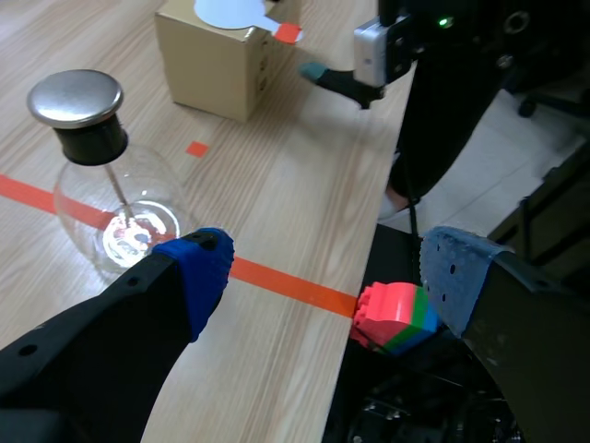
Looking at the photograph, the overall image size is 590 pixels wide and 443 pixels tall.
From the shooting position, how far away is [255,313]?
305 millimetres

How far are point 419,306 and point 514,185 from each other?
1.43 meters

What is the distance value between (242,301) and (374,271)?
301 millimetres

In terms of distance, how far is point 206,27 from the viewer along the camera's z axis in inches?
13.45

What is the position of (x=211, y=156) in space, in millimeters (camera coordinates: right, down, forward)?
(-94, -79, 393)

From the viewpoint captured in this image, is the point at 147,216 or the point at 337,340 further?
the point at 337,340

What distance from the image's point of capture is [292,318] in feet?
1.00

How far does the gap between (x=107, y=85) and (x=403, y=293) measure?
24.3cm

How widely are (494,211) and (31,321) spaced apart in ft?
4.73

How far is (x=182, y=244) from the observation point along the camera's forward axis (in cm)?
10.7

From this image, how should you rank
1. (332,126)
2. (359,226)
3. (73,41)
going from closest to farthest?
(359,226)
(332,126)
(73,41)

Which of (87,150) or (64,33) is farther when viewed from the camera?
(64,33)

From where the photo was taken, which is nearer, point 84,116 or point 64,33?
point 84,116

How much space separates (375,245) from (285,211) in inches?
10.58

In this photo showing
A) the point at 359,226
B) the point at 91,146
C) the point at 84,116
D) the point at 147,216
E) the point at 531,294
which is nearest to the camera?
the point at 531,294

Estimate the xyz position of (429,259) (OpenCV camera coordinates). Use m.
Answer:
(0.046, 0.011, 0.126)

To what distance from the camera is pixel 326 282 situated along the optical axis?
32.6 cm

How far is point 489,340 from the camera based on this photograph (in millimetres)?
96

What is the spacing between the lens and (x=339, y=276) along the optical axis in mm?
330

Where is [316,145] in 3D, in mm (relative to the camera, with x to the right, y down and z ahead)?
(21, -96, 415)

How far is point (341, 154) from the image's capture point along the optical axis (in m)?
0.41

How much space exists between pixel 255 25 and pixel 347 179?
178 mm

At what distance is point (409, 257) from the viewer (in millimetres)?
583
